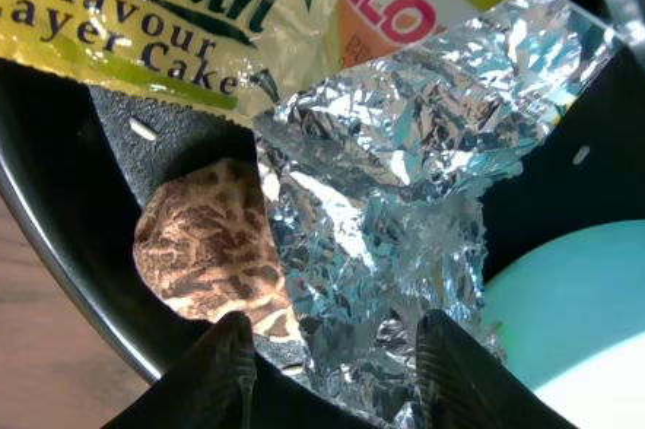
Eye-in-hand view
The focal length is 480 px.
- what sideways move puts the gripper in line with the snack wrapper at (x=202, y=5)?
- Left 20 millimetres
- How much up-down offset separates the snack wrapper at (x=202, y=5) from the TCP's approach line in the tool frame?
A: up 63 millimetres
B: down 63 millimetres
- A
